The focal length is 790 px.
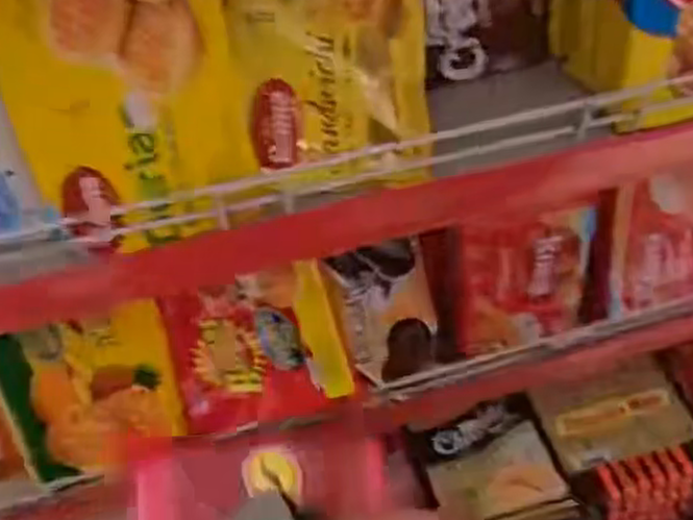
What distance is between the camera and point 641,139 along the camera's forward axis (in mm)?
550

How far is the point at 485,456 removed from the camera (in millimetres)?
853

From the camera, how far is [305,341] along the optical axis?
2.028ft

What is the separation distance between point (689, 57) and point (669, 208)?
0.173m

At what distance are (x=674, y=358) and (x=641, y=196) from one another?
31.3 centimetres

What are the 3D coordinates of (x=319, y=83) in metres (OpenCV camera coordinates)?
(-0.017, -0.109, 0.485)

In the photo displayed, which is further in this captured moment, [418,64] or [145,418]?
[145,418]

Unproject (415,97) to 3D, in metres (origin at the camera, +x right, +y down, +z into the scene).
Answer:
(0.041, -0.099, 0.479)

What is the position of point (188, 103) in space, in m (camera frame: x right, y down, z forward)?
(-0.089, -0.088, 0.437)

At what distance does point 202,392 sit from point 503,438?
0.371 meters

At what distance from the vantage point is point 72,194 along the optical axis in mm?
441

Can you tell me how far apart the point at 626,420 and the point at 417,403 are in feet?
0.725

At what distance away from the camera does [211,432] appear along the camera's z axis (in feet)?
2.103

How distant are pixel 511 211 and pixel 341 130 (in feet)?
0.591

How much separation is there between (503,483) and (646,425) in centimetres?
16.6

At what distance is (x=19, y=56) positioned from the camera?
0.395 metres

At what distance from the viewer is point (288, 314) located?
61.4 centimetres

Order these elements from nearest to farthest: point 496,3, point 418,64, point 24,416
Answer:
point 418,64
point 496,3
point 24,416

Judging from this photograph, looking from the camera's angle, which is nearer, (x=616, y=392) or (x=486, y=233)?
(x=486, y=233)

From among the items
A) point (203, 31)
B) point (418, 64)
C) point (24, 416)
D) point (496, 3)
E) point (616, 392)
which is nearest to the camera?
point (203, 31)

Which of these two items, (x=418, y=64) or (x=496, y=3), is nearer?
(x=418, y=64)

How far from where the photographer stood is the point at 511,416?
0.859 metres

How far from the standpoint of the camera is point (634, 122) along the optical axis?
1.675 ft
